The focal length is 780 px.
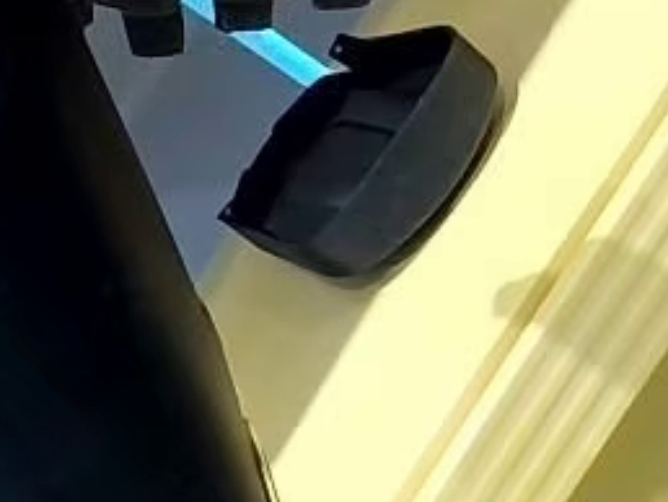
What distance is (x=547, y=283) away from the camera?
27.1cm

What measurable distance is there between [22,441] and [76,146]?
24mm

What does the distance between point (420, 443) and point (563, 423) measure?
43 mm

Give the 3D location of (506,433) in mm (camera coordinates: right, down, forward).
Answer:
(50, 55, 256)

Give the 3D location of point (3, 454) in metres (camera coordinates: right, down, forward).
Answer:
(-0.026, 0.016, 0.057)

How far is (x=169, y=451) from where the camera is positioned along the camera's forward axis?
0.213 feet

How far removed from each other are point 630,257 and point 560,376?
0.136ft

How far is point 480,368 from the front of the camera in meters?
0.269

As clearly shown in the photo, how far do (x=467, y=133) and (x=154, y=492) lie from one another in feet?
0.990

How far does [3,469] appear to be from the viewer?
58mm

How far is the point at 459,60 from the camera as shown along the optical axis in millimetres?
360

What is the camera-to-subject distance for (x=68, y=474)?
2.40 inches

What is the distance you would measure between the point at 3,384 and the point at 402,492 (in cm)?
22.6

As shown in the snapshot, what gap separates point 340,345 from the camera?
0.364 metres

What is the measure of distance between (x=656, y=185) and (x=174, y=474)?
22.7cm

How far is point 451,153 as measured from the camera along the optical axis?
1.133 ft

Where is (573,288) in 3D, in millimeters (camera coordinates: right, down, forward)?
(70, 11, 259)

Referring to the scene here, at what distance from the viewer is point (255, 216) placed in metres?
0.550
